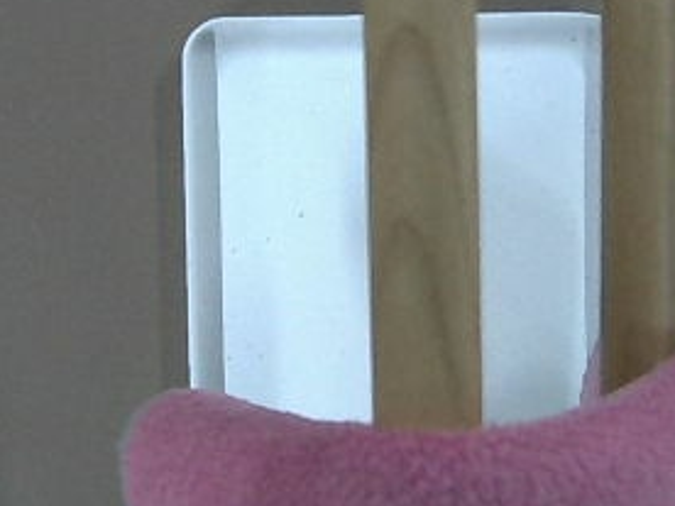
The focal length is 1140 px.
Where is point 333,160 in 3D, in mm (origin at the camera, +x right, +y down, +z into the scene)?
(-1, -23, 277)

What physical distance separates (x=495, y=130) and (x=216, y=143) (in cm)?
6.8

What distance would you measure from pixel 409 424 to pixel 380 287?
0.73 inches

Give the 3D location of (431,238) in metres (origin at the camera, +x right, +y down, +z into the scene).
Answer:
(0.012, -0.002, 0.149)

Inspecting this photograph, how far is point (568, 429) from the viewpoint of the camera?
0.150m

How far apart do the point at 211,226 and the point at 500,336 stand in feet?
0.252

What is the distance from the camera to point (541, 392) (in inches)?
11.40

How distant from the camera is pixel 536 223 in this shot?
0.928ft

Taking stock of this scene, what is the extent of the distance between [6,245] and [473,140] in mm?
158

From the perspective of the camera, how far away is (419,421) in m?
0.154

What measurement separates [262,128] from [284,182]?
0.014 m

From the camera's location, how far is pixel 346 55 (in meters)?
0.273

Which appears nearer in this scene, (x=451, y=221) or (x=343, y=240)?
(x=451, y=221)

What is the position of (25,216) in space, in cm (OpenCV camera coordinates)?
(-7.5, -0.9, 27.4)

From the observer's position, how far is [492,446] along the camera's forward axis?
0.146m

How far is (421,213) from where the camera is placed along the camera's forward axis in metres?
0.149

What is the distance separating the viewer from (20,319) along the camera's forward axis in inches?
10.93

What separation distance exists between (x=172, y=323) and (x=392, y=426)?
5.38 inches

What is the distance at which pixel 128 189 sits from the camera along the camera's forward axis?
275 millimetres

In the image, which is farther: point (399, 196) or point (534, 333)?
point (534, 333)

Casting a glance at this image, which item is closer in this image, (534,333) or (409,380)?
(409,380)
